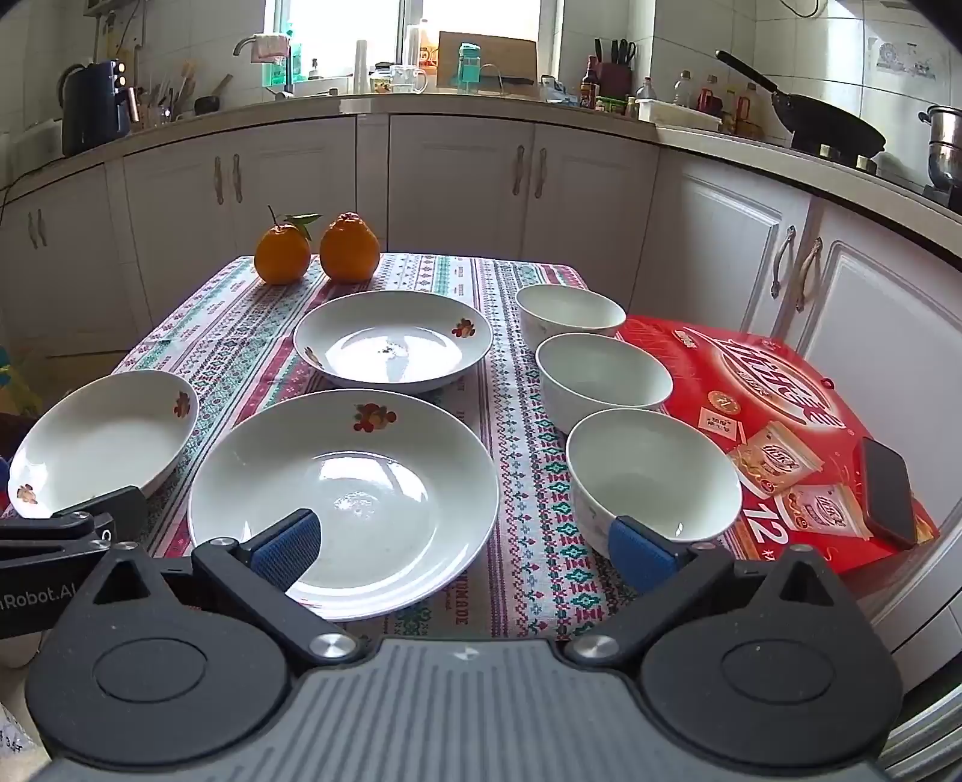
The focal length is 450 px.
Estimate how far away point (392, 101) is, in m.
0.91
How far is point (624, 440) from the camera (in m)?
0.28
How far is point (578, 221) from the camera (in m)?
1.17
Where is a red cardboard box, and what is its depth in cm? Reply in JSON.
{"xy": [780, 419], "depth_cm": 40.5}
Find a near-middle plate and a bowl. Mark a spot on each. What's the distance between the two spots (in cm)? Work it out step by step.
Near-middle plate: at (389, 340), depth ≈ 43.6 cm
Bowl: at (589, 373), depth ≈ 37.2 cm
Difference across the image ≈ 18.5 cm
Depth difference = 43.6 - 37.2 = 6.4 cm
Straight-line distance = √(difference across the image² + depth difference²) = √(18.5² + 6.4²) = 19.6 cm
